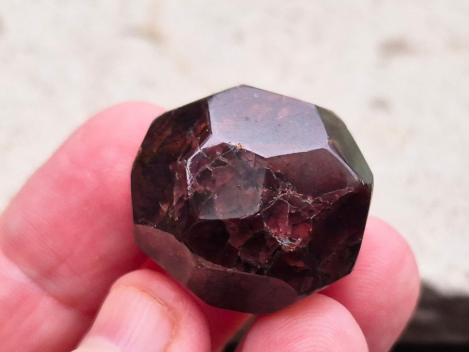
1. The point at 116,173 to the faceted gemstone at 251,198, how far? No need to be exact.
It comes to 0.03 m.
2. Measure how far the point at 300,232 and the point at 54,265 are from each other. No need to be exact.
Looks like 0.04 m.
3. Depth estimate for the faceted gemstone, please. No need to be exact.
Depth: 0.11 m.
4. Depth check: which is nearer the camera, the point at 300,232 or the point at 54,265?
The nearer one is the point at 300,232.
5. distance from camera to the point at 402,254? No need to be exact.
Approximately 0.13 m.
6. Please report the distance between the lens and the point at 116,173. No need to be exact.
That's 0.13 m.
